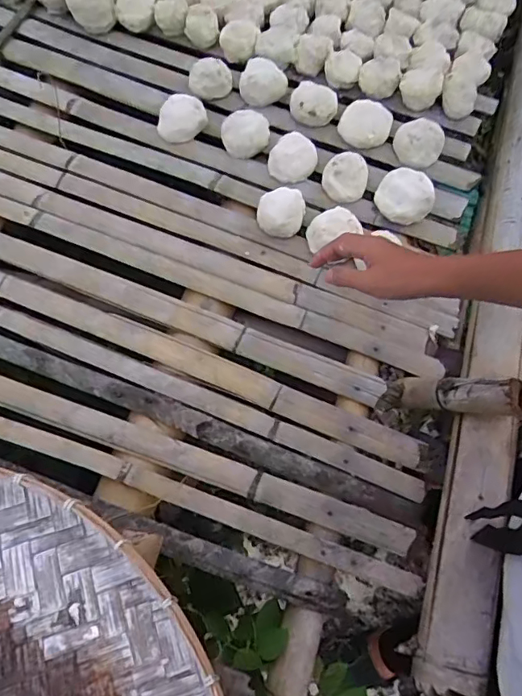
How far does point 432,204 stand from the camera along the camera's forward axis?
0.806 metres

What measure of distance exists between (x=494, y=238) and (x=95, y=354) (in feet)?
2.042

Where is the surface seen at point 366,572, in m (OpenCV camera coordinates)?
(0.134, 0.284, 0.665)

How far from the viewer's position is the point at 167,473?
0.707 m

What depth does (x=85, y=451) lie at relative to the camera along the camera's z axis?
71.7 centimetres

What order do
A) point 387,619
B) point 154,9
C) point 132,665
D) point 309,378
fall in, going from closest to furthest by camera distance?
point 132,665, point 309,378, point 154,9, point 387,619

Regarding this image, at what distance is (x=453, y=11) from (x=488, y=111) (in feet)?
0.663

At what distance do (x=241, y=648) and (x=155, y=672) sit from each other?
249mm

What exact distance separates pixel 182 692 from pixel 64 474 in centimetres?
36.1

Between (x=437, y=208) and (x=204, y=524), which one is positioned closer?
(x=204, y=524)

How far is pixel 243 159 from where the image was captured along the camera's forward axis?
87.9 cm

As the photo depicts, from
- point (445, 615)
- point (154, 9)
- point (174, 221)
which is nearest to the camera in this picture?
point (445, 615)

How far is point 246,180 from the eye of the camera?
0.876 meters

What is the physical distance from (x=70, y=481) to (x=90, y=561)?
245 mm

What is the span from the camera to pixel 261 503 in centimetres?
69.6

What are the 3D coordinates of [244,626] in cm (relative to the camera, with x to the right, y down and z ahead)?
(-2.2, 36.8, 69.4)

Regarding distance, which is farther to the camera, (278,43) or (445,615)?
(278,43)

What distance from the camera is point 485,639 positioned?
59.3cm

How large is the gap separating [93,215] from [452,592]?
29.13 inches

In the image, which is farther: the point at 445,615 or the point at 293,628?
the point at 293,628

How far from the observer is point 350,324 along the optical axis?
2.576 feet

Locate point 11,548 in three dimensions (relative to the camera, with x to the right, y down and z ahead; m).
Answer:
(-0.235, 0.190, 0.495)

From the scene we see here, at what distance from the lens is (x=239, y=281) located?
0.806 m
